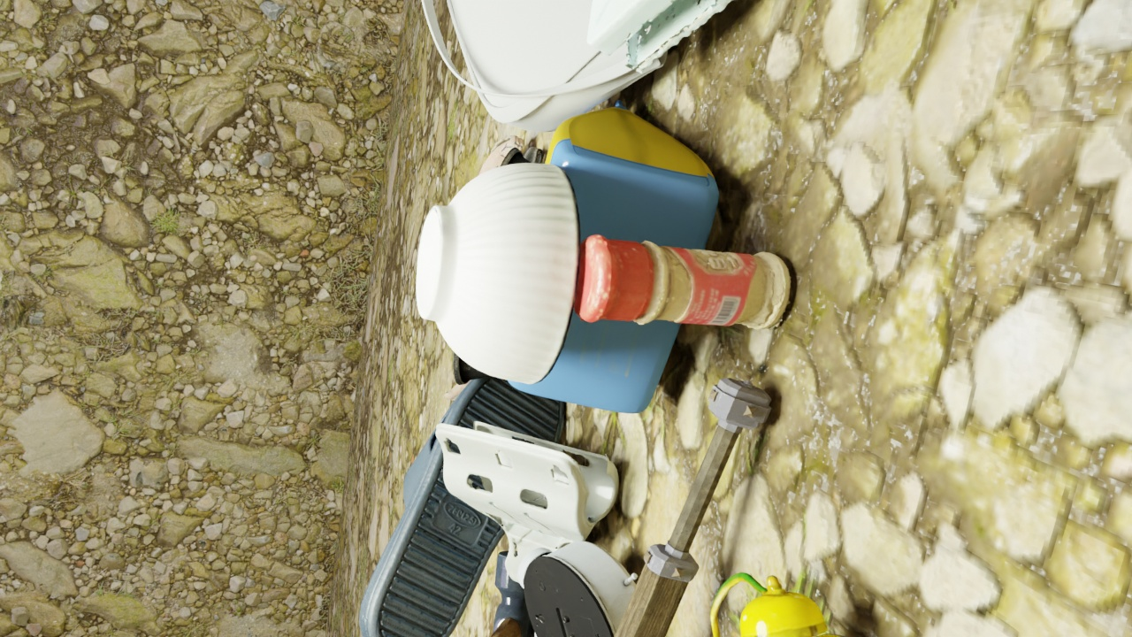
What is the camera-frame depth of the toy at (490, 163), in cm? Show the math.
Edges: (514, 135), (449, 401)
True size across the view ≈ 29.2 cm
Apparent size = sqrt((514 - 449)^2 + (401 - 135)^2) = 274 px
Focal length ≈ 810 px
Distance = focal length * true size / apparent size = 810 * 29.2 / 274 = 86.3 cm
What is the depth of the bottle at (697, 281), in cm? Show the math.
Edges: (578, 276), (790, 298)
True size across the view ≈ 10.6 cm
Apparent size = sqrt((790 - 578)^2 + (298 - 276)^2) = 213 px
Distance = focal length * true size / apparent size = 810 * 10.6 / 213 = 40.3 cm
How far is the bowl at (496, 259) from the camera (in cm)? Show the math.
Edges: (510, 163), (511, 382)
True size across the view ≈ 11.5 cm
Apparent size = sqrt((511 - 510)^2 + (382 - 163)^2) = 219 px
Distance = focal length * true size / apparent size = 810 * 11.5 / 219 = 42.5 cm
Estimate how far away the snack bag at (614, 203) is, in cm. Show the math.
Edges: (641, 118), (584, 406)
True size across the view ≈ 20.1 cm
Apparent size = sqrt((641 - 584)^2 + (406 - 118)^2) = 294 px
Distance = focal length * true size / apparent size = 810 * 20.1 / 294 = 55.4 cm
